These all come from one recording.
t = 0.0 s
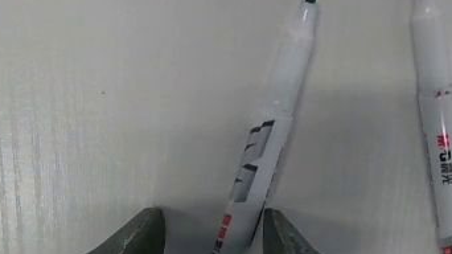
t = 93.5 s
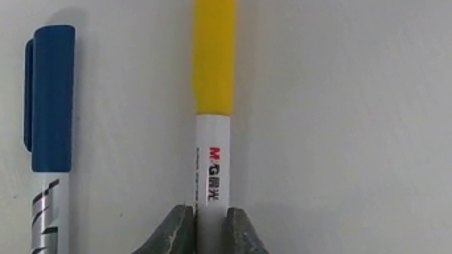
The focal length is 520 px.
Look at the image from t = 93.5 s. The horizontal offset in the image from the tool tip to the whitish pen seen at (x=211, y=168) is 0.8 centimeters left.
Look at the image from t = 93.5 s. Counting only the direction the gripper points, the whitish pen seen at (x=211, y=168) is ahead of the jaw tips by 1.2 centimeters.
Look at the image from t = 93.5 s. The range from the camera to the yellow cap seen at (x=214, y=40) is 15.0 centimeters.
